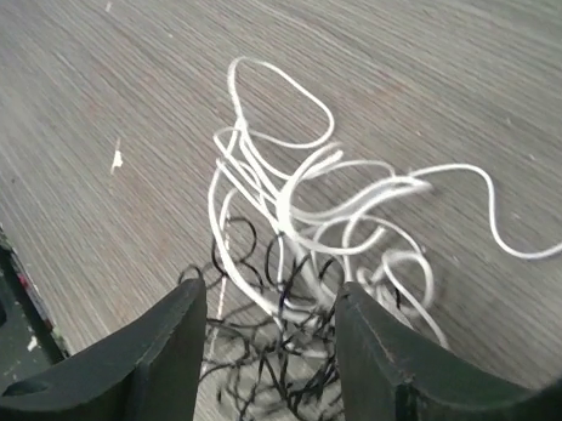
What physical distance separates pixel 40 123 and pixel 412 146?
0.276 meters

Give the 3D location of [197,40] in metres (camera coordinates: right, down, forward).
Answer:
(-0.049, -0.100, 0.312)

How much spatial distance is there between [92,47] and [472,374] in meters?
0.355

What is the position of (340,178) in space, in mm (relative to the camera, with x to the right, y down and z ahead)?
(27, -14, 239)

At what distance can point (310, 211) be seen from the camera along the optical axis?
0.796 feet

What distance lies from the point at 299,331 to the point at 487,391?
162mm

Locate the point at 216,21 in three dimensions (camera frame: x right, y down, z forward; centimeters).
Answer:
(-3.7, -11.0, 30.8)

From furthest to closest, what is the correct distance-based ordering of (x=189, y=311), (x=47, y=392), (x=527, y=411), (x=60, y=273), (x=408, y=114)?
(x=60, y=273) > (x=408, y=114) > (x=189, y=311) > (x=47, y=392) > (x=527, y=411)

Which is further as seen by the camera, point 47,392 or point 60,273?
point 60,273

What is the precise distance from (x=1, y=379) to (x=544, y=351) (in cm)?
30.9

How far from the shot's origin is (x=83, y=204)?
328 mm

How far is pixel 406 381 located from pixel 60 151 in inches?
13.12

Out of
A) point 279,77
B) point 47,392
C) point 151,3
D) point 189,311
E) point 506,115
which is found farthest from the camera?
point 151,3

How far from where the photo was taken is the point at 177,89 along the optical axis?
0.311 m

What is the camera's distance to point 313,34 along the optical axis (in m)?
0.269

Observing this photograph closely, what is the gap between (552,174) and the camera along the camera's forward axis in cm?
19.4

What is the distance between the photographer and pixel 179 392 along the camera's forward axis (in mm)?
106

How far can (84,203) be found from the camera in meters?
0.329

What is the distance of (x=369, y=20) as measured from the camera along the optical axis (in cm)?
25.3

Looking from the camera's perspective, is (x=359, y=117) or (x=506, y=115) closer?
(x=506, y=115)

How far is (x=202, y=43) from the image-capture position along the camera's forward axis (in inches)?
12.20

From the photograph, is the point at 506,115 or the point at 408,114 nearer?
the point at 506,115
